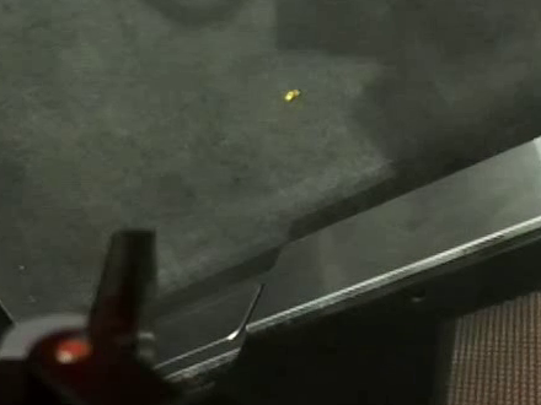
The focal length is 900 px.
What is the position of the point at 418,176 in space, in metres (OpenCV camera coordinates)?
(0.061, -0.011, 0.375)

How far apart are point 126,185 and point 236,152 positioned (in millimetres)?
60

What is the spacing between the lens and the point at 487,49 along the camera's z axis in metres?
0.341

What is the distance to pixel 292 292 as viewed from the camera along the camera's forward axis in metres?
0.358

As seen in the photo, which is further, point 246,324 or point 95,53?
point 95,53

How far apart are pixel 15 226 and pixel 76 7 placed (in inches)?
4.97

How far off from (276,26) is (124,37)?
0.221 ft

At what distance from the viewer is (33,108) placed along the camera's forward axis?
410 millimetres

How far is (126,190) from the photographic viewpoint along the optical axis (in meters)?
0.419

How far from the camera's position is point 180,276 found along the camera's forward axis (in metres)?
0.435

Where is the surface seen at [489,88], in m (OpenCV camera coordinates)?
(0.084, -0.044, 0.349)

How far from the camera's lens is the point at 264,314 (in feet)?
1.167

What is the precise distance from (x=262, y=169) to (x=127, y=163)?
65mm

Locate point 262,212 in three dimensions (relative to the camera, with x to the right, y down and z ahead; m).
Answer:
(-0.004, 0.005, 0.404)

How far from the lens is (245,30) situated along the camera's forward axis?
36.3cm

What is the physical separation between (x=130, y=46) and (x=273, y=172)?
0.082 metres

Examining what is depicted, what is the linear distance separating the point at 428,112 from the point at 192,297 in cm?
15.2

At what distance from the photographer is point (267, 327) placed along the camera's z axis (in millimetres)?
350

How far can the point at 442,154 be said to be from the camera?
0.367m
